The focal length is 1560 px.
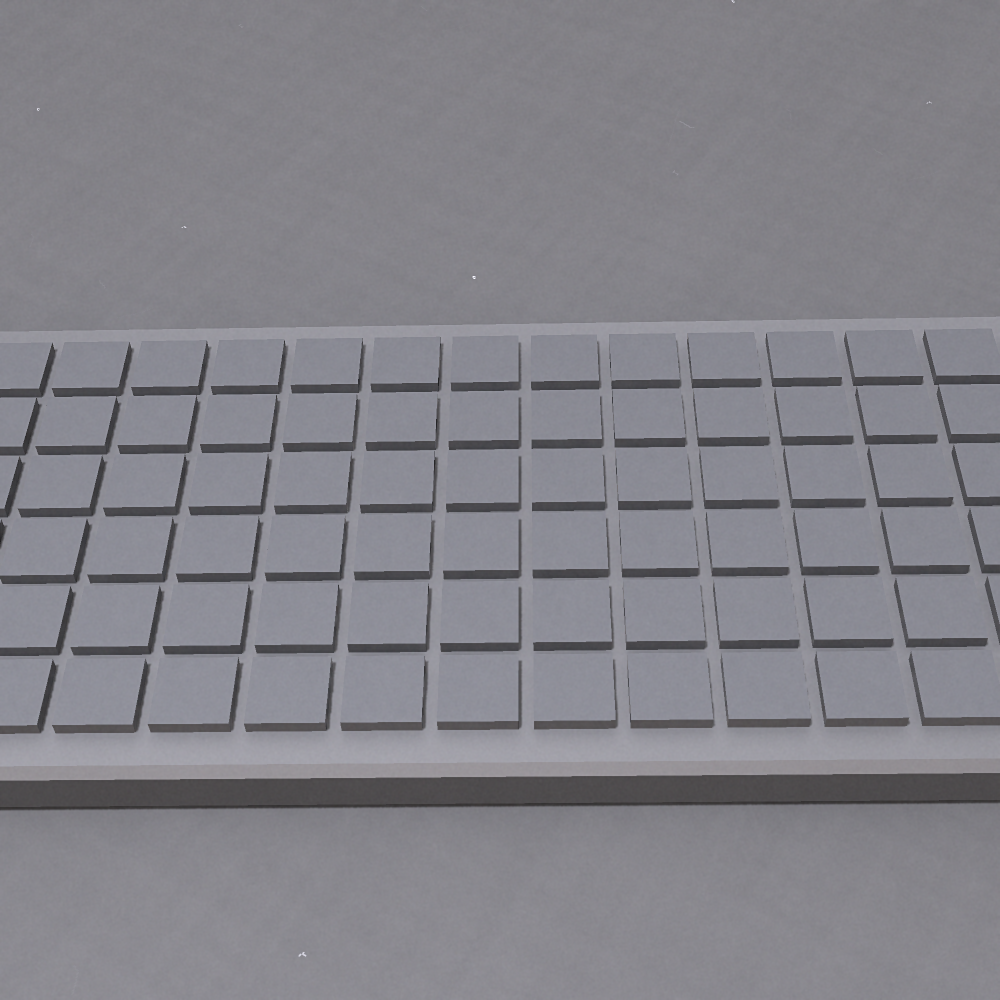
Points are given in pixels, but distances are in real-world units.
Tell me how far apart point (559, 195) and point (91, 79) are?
0.517ft

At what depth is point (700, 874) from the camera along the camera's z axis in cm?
30.1

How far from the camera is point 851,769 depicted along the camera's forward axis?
30.1 cm

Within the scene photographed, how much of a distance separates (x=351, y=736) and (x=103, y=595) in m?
0.06

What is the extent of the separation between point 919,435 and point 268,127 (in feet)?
0.73

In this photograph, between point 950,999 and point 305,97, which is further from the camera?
point 305,97

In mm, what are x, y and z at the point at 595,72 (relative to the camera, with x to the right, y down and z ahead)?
(30, -132, 482)

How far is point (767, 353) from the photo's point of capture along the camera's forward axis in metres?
0.38

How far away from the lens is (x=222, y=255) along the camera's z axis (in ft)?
1.41

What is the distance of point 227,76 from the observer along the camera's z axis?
1.595 feet

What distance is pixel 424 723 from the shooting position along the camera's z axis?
0.31 m

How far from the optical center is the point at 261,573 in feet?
1.10

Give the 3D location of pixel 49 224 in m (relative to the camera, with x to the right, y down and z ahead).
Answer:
(-0.127, -0.078, 0.440)

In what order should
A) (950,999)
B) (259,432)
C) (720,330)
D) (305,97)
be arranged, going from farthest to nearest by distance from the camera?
(305,97)
(720,330)
(259,432)
(950,999)

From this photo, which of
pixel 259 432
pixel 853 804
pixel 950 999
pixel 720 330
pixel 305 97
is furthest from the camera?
pixel 305 97

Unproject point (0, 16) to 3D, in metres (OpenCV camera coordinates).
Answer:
(-0.164, -0.159, 0.513)

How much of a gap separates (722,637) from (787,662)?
0.55 inches

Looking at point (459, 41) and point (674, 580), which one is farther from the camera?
point (459, 41)

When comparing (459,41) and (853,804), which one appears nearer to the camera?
(853,804)

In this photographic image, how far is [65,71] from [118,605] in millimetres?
233

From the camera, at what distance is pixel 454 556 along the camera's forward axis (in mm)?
334

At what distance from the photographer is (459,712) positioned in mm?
307

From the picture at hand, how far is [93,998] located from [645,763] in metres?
0.11
